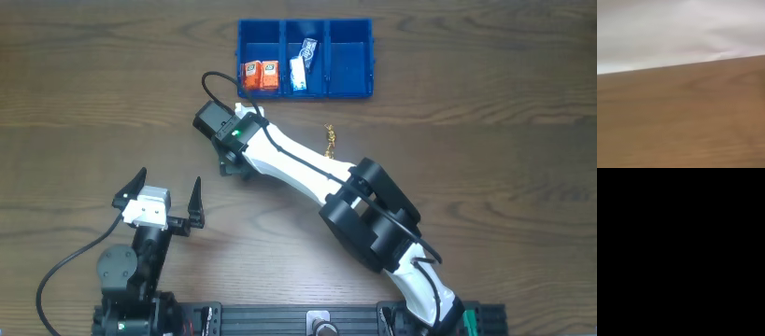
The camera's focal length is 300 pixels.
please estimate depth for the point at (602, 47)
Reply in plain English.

About 0.636m from the camera.

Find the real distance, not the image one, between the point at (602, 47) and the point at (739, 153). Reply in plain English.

Straight line: 0.389m.

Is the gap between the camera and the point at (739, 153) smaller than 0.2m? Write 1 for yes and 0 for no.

0

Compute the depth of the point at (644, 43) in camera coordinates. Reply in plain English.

I'd say 0.623m.

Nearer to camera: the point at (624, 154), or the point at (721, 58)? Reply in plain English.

The point at (624, 154), I think.

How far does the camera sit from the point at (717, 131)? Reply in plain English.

Estimated at 0.413m.

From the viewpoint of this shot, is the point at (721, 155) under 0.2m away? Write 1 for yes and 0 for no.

0

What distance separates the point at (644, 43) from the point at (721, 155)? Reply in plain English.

Approximately 0.331m.

